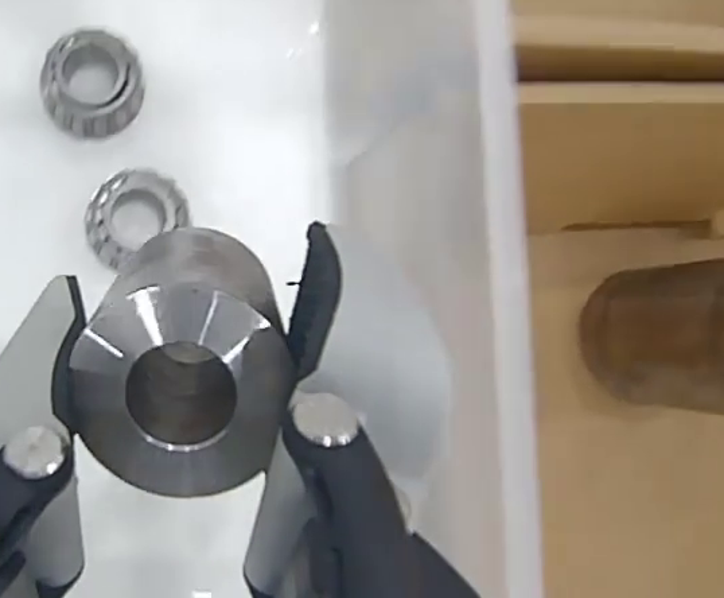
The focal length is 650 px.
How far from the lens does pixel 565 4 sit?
0.280 metres

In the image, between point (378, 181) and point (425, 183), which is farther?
point (378, 181)

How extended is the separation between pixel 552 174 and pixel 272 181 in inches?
3.67

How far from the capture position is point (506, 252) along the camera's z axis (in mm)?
162

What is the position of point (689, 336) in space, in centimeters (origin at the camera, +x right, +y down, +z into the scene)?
(9.7, 1.1, 22.9)

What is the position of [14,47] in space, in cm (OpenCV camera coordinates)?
(-12.7, -9.5, 21.4)

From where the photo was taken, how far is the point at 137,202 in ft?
0.722

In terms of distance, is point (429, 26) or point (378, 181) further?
point (378, 181)

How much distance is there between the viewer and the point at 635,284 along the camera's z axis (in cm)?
25.8

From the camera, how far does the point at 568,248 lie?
0.273 m

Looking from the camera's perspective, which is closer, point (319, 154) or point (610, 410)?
point (319, 154)

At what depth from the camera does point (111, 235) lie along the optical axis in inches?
8.36

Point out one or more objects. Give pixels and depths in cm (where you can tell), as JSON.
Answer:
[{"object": "steel sleeve", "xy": [182, 391], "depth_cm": 10.7}, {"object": "clear bin", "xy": [487, 0]}]

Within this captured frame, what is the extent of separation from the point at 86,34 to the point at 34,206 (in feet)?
0.213

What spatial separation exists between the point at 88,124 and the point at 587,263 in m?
0.195

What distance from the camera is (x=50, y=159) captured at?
0.217 m

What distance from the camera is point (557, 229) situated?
10.53 inches

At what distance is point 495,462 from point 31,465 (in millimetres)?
112
